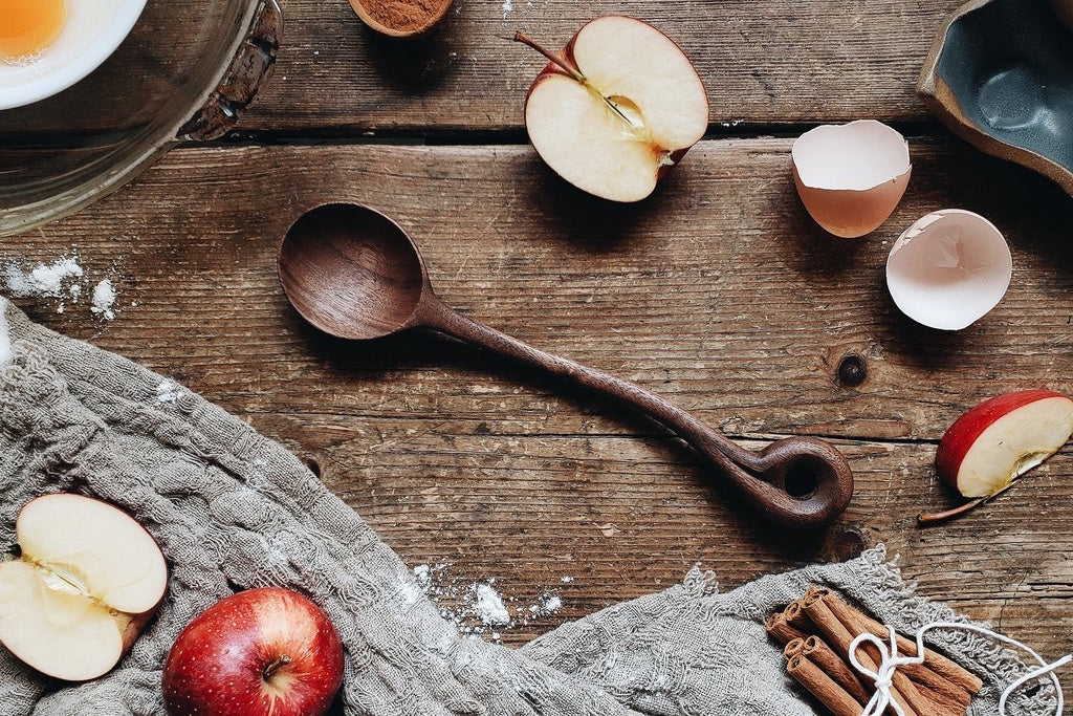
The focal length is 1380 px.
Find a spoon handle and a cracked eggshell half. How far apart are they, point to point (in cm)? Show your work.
Spoon handle: pixel (757, 474), depth ≈ 52.4 cm
Cracked eggshell half: pixel (851, 175), depth ≈ 53.0 cm
Offset in the image plane ≈ 12.0 cm
Depth offset = 53.0 - 52.4 = 0.6 cm
Total distance = sqrt(offset in the image plane^2 + depth offset^2) = sqrt(12.0^2 + 0.6^2) = 12.0 cm
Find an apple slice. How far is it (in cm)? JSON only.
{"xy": [616, 107], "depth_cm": 52.5}
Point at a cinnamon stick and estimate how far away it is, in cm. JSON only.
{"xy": [906, 646], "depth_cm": 52.2}
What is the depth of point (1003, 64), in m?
0.538
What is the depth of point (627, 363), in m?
0.537
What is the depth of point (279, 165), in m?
0.537
